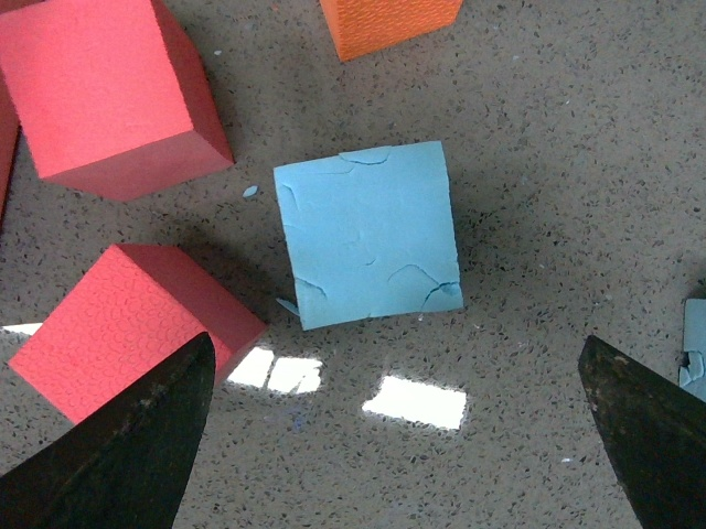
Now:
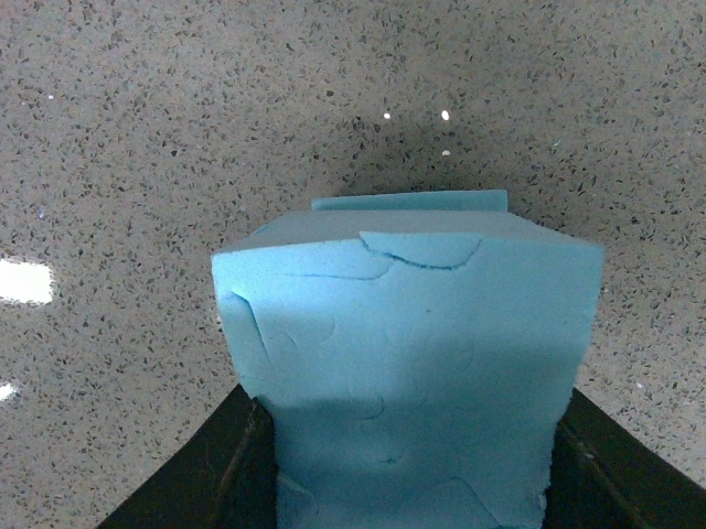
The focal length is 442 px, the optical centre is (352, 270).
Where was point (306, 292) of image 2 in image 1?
moved
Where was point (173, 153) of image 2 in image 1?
[559, 245]
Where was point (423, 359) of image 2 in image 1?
moved
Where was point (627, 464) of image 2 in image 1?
on the gripper
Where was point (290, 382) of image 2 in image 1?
moved
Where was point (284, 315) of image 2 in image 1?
moved
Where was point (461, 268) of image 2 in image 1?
moved
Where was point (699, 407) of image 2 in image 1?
out of view
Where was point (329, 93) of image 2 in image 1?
[696, 210]
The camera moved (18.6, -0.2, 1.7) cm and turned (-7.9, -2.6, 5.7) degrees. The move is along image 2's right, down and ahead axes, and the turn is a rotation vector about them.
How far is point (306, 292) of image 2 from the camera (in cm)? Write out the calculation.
Match in image 1: it moved, so can't triangulate
Estimated depth ~ 7.1 cm
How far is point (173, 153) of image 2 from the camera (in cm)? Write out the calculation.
Match in image 1: (559, 245)
Lens distortion: small
With the camera's turn undone = (559, 245) rotated by (7.9, 2.6, -5.7) degrees = (582, 159)
Shift in x = 582 - 173 = 409 px
Pixels from centre = 582 - 352 = 230 px
Depth = (focal length * move right - pixels from centre * move ahead) / shift = (442 * 18.6 - 230 * 1.7) / 409 = (8221.2 - 391) / 409 = 7830.2 / 409 = 19.1 cm
